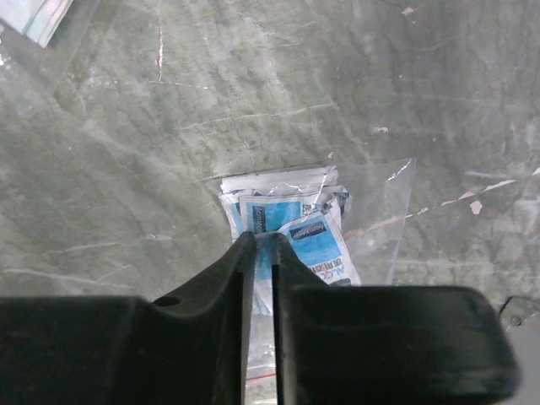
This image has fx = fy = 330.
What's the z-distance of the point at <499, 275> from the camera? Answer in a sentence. The point at <499, 275> sits 7.8 inches from the camera.
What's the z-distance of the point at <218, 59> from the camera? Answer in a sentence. The depth of the point at <218, 59> is 5.0 inches.
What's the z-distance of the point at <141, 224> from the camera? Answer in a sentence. The distance between the lens and the point at <141, 224> is 5.8 inches.
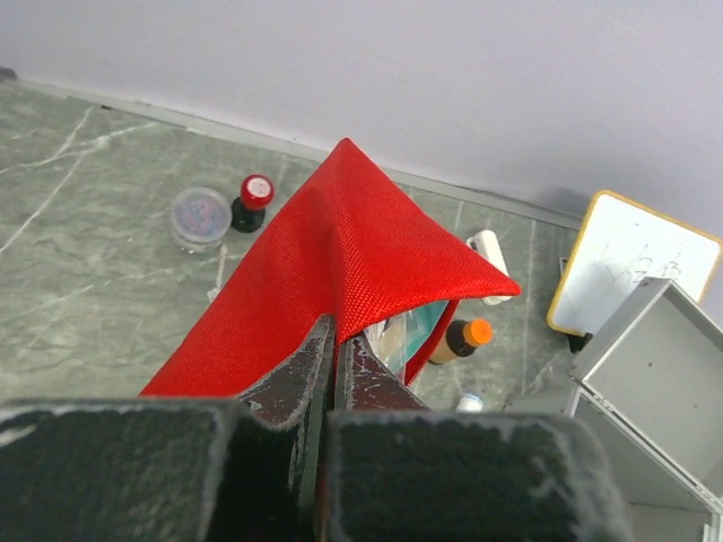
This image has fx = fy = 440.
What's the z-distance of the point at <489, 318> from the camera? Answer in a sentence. The point at <489, 318> sits 25.0 inches from the camera.
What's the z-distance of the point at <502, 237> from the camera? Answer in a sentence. The depth of the point at <502, 237> is 27.7 inches.
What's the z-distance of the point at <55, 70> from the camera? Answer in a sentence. The distance between the lens and the point at <55, 70> is 19.1 inches.
